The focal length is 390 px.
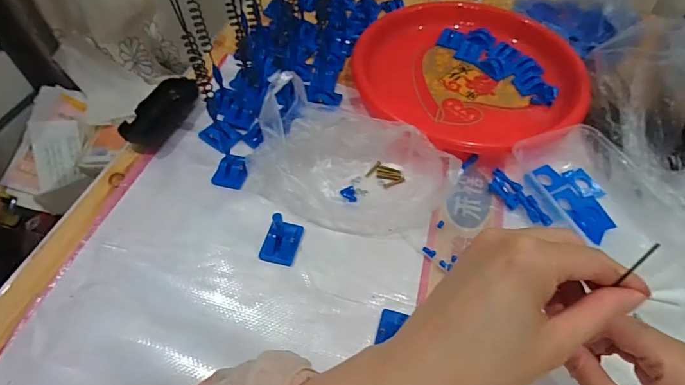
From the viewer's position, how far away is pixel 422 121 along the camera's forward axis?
0.488 m

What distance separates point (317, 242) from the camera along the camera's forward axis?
395mm

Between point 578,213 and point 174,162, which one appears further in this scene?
point 174,162

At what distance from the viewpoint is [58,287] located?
36.5 centimetres

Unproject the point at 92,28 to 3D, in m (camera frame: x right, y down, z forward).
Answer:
(-0.602, -0.395, 0.957)

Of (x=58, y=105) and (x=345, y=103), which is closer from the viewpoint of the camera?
(x=345, y=103)

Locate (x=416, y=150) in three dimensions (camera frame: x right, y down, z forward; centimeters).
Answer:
(8.4, -4.7, 44.0)

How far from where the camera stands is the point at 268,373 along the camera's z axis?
0.205 m

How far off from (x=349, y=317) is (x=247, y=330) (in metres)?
0.091

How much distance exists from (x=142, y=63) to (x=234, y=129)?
0.783 meters

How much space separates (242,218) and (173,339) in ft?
0.432

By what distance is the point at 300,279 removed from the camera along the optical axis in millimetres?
375

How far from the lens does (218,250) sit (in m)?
0.393

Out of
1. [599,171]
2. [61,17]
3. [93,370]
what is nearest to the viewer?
[93,370]

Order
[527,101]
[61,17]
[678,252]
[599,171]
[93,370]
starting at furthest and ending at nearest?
[61,17], [527,101], [599,171], [678,252], [93,370]

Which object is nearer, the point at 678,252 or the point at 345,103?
the point at 678,252

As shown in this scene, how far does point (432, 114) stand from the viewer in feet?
1.635

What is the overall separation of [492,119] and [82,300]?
484mm

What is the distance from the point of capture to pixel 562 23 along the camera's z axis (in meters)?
0.577

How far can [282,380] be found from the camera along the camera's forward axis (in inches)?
7.99

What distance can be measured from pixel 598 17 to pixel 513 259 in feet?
1.685

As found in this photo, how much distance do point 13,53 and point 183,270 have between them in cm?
104.2

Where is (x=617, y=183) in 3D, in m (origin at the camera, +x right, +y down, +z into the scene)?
(0.307, -0.010, 0.430)
